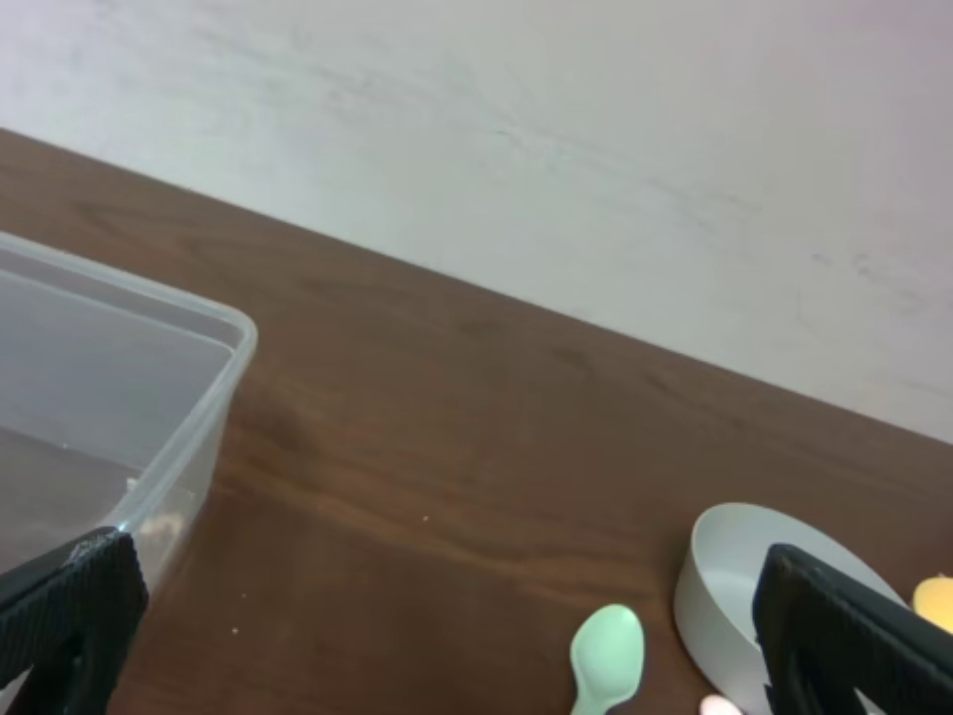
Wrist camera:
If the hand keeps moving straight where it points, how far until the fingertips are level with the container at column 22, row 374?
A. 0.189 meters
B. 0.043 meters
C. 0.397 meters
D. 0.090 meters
A. 0.189 meters
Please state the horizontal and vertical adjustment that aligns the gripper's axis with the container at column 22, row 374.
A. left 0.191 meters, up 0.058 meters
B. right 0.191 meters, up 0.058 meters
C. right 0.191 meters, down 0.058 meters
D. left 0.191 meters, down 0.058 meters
D. left 0.191 meters, down 0.058 meters
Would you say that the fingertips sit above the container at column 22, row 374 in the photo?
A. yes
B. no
B. no
